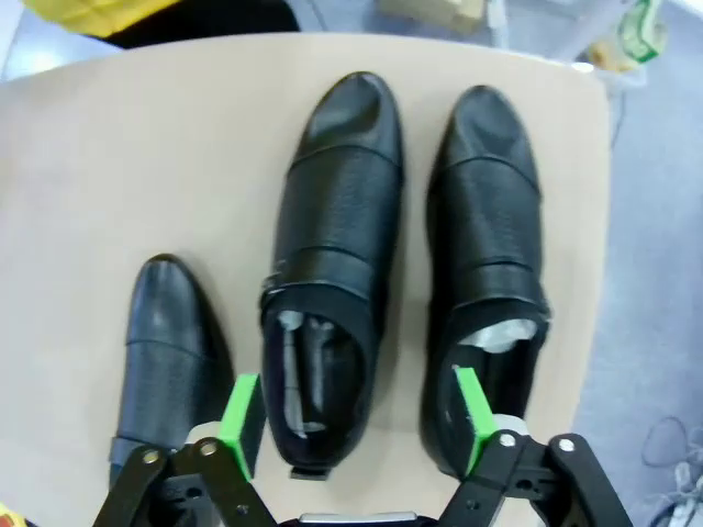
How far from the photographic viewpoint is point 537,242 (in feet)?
0.78

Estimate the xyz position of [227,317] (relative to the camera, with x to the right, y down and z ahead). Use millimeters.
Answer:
(-99, 36, 309)

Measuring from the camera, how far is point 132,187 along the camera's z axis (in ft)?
1.00

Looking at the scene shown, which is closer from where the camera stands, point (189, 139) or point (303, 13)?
point (189, 139)

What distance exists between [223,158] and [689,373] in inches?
68.68

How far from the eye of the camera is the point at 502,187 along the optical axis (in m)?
0.24

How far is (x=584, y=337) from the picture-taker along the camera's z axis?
0.958 ft

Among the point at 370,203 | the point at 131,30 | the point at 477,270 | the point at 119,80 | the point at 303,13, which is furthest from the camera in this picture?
the point at 303,13

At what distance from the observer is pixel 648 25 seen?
72.4 centimetres

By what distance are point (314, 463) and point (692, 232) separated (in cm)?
160.0

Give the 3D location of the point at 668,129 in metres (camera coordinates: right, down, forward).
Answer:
(1.186, -0.537, 1.083)

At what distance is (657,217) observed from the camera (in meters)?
1.11

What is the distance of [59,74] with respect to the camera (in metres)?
0.30

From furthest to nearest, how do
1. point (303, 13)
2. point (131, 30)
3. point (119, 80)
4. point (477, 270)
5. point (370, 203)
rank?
point (303, 13), point (131, 30), point (119, 80), point (370, 203), point (477, 270)

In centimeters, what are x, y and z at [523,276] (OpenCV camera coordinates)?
(9.7, 0.2, 21.0)

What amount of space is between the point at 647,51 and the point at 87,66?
128.5 cm

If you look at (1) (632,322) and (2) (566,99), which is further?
(1) (632,322)

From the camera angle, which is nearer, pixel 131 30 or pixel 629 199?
pixel 131 30

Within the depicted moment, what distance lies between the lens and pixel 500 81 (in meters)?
0.28

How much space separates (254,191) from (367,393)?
174 millimetres

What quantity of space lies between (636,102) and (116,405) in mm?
1646

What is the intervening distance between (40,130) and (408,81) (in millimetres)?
371

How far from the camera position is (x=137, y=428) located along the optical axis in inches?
9.65
